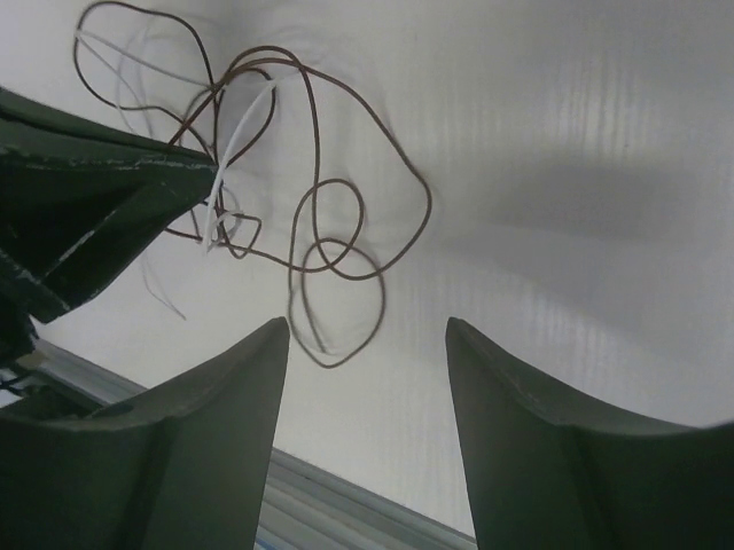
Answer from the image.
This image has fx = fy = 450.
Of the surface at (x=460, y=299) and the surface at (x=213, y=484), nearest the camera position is the surface at (x=213, y=484).
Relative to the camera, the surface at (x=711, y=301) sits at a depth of 0.14 meters.
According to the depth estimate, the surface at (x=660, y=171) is 0.14 meters from the camera.
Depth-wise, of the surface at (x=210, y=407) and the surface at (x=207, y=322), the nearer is the surface at (x=210, y=407).
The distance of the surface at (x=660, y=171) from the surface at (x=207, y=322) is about 0.27 meters.
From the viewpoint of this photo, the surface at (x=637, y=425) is 0.07 meters away.
